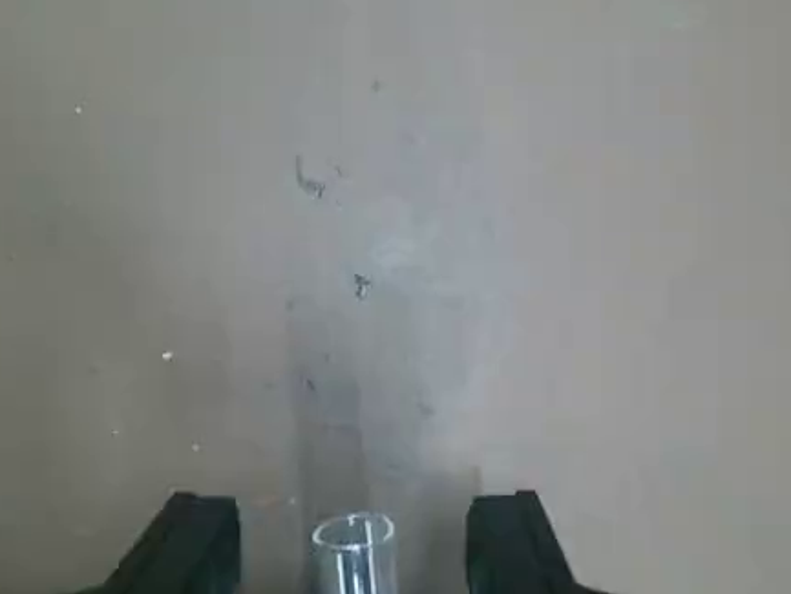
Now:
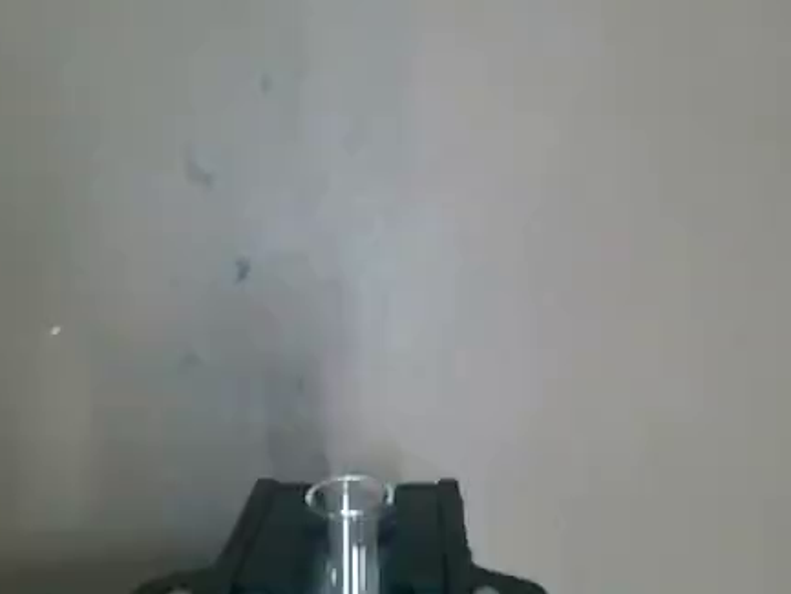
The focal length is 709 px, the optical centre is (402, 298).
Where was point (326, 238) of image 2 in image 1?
[443, 252]
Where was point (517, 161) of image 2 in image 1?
[647, 167]
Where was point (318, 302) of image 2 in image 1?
[437, 320]
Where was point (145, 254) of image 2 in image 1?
[254, 270]
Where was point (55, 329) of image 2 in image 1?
[162, 350]
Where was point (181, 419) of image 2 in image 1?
[293, 446]
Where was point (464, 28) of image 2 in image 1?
[586, 25]
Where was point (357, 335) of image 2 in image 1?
[478, 356]
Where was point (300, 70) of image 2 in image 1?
[413, 73]
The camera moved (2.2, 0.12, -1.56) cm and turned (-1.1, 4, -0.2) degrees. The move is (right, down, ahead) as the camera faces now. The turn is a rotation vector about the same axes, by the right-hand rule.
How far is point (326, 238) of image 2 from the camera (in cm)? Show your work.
Match in image 1: (443, 252)
Lens distortion: small
With the camera's turn undone = (443, 252) rotated by (1.1, -4, 0.2) degrees = (394, 238)
Disparity in x = 394 - 326 = 68 px
Pixels from centre = 394 - 402 = -8 px
Depth = (focal length * move right - pixels from centre * move ahead) / disparity = (709 * 2.2 - (-8) * (-1.56)) / 68 = (1559.8 - 12.48) / 68 = 1547.32 / 68 = 22.8 cm
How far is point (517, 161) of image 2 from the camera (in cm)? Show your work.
Match in image 1: (647, 167)
Lens distortion: small
With the camera's turn undone = (647, 167) rotated by (1.1, -4, 0.2) degrees = (594, 157)
Disparity in x = 594 - 517 = 77 px
Pixels from centre = 594 - 402 = 192 px
Depth = (focal length * move right - pixels from centre * move ahead) / disparity = (709 * 2.2 - 192 * (-1.56)) / 77 = (1559.8 - (-299.52)) / 77 = 1859.32 / 77 = 24.1 cm
